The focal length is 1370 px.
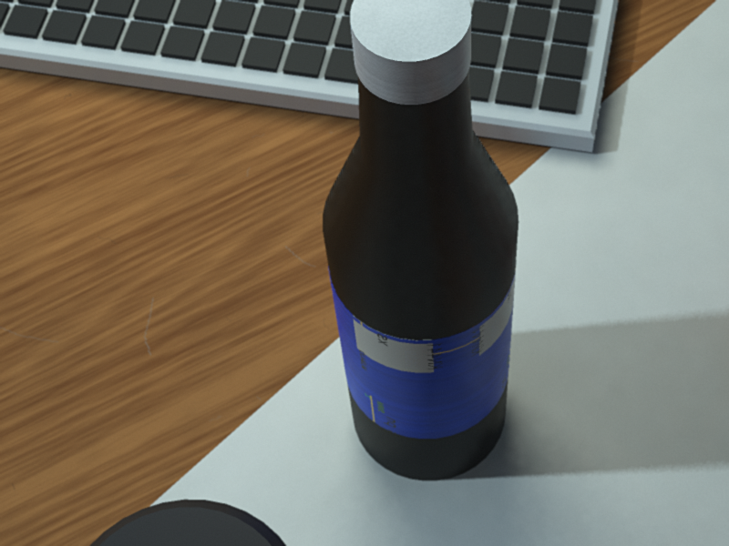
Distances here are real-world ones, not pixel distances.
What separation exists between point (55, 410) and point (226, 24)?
19.4 centimetres

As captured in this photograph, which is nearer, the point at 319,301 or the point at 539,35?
the point at 319,301

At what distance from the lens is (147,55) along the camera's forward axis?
619 mm

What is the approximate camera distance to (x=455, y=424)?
18.91 inches

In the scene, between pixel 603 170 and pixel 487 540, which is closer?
pixel 487 540

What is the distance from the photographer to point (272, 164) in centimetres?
60.2

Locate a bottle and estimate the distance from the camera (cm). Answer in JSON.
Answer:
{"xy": [421, 247], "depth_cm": 39.0}

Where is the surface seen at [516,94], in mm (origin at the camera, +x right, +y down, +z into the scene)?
(66, -77, 592)

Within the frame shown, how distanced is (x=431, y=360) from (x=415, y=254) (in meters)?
0.055

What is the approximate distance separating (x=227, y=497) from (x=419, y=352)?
13.1 cm

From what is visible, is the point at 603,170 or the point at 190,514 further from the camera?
the point at 603,170

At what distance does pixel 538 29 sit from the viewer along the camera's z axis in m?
0.609

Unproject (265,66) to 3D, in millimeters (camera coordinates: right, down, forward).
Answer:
(-44, -92, 608)

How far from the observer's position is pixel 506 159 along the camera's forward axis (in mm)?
596

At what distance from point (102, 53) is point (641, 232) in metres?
0.253

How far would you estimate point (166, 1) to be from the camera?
2.071 feet

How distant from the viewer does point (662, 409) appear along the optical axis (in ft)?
1.742

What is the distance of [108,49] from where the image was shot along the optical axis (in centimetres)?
62.2
